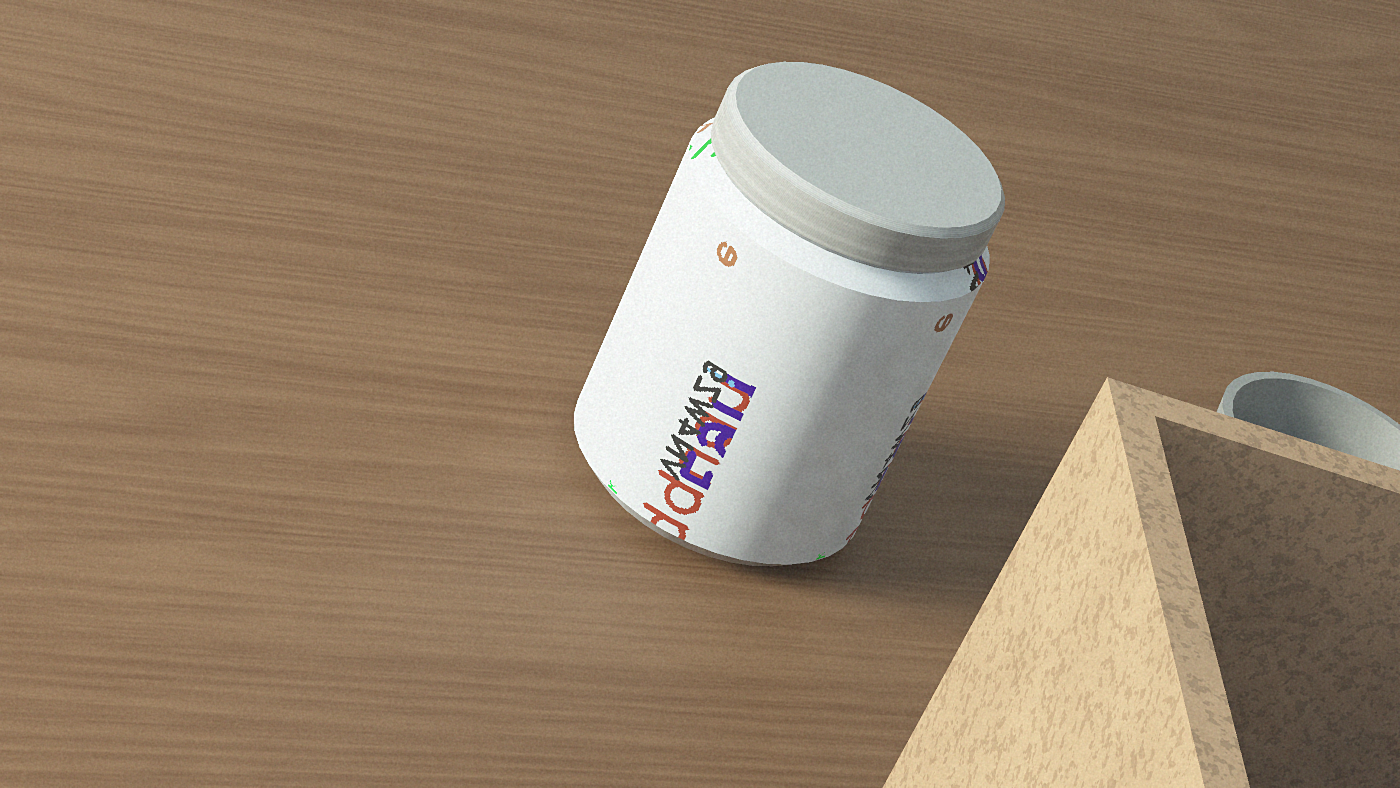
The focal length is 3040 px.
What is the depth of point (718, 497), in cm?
81.7
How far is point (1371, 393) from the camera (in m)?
1.065
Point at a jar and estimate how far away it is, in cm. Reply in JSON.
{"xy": [788, 314], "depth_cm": 78.6}
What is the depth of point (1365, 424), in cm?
85.7
